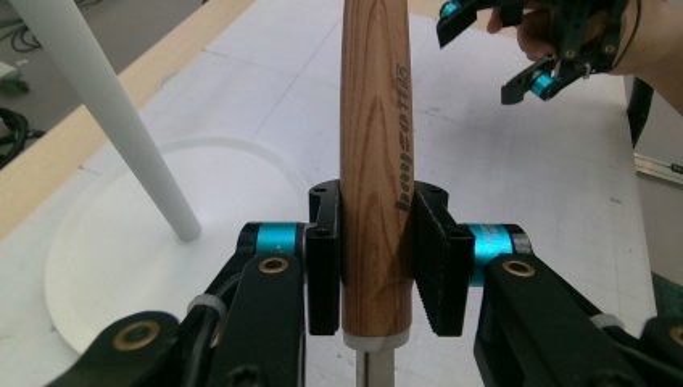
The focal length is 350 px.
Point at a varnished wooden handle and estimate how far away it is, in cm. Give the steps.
Location: (376, 44)
Edges: (342, 168), (413, 168)
Size in pixels = 413 - 342 = 71 px
Actual size ≈ 1.7 cm
Depth = focal length * actual size / size in pixels = 350 * 1.7 / 71 = 8.4 cm
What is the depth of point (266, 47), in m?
0.45
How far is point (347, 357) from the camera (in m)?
0.24
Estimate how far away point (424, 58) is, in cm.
44.2
